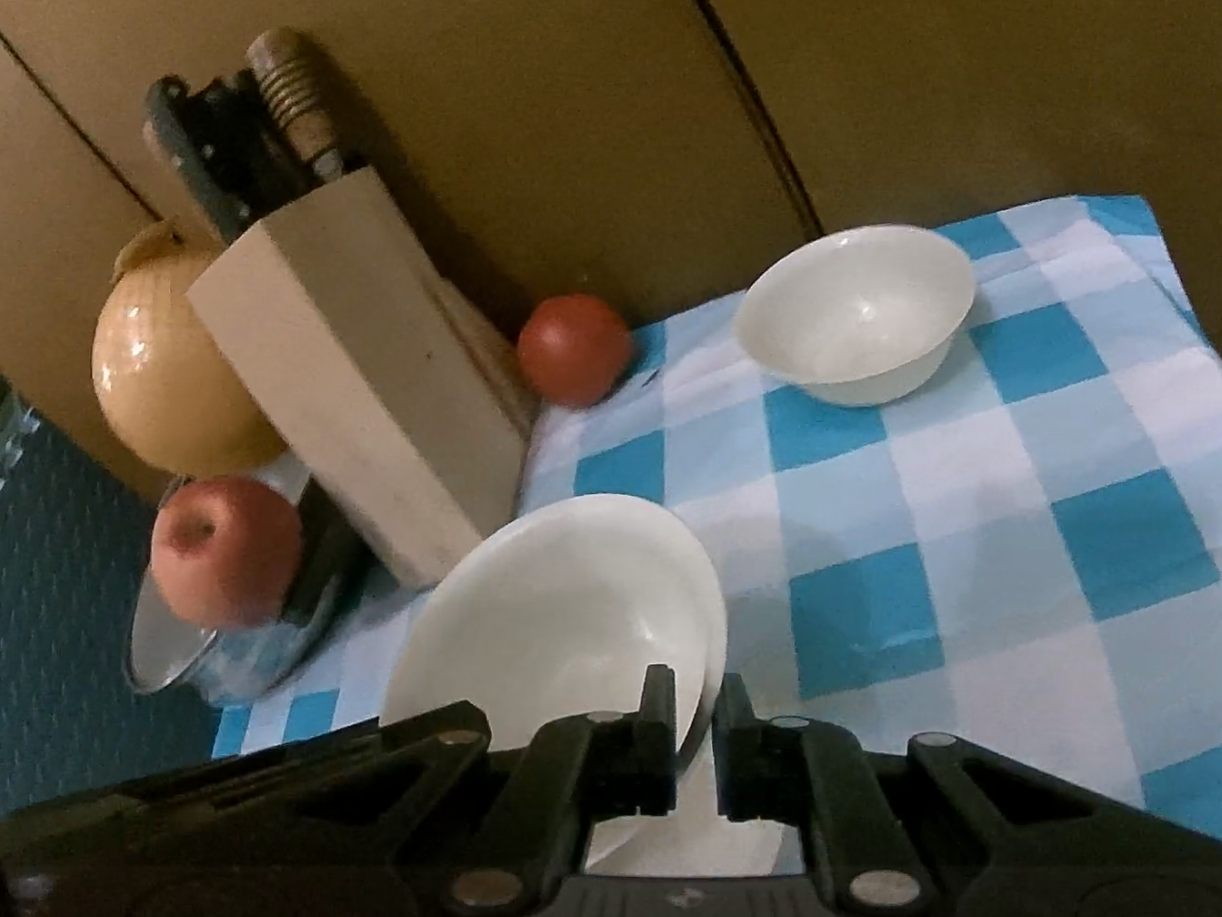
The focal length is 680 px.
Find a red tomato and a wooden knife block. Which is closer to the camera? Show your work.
Red tomato: at (575, 347), depth ≈ 37.2 cm
Wooden knife block: at (387, 384), depth ≈ 30.1 cm
Compare the depths: 30.1 < 37.2
Answer: wooden knife block
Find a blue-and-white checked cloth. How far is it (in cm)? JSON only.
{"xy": [1065, 557], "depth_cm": 22.6}
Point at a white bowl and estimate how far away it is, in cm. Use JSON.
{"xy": [857, 315], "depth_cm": 33.3}
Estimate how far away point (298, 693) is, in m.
0.383
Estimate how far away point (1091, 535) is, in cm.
22.6
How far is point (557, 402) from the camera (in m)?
0.395
